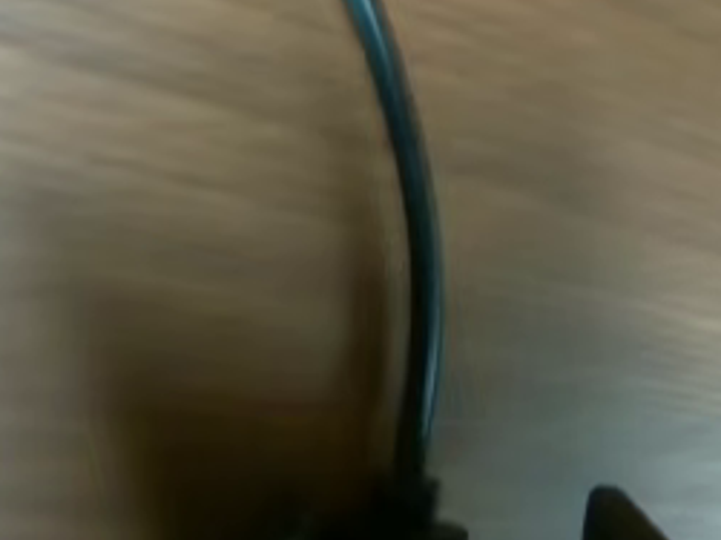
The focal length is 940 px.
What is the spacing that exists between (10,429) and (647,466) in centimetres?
7.6

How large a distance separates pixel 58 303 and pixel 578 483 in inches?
2.56

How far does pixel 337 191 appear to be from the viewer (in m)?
0.105

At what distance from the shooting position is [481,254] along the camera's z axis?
0.366 ft

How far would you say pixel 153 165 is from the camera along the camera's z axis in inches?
3.87

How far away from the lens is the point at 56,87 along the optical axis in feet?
0.311

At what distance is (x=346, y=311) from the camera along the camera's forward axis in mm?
106

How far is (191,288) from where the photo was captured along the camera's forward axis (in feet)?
0.328

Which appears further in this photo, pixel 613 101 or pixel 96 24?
pixel 613 101

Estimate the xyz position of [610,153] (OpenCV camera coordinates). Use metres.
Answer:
(0.033, -0.015, 0.118)

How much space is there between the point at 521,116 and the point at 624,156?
0.016 meters

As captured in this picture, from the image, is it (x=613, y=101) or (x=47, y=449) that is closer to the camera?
(x=47, y=449)

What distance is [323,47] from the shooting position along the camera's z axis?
0.104 m

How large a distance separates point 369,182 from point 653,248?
1.61 inches

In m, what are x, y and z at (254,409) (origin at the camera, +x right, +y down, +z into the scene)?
(-0.011, 0.015, 0.102)

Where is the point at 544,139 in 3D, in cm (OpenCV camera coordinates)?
(2.3, -1.6, 11.4)

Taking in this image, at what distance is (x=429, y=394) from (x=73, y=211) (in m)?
0.042

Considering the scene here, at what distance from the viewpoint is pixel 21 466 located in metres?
0.095

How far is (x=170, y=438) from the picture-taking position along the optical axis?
3.92 inches

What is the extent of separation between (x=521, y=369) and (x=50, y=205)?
56mm
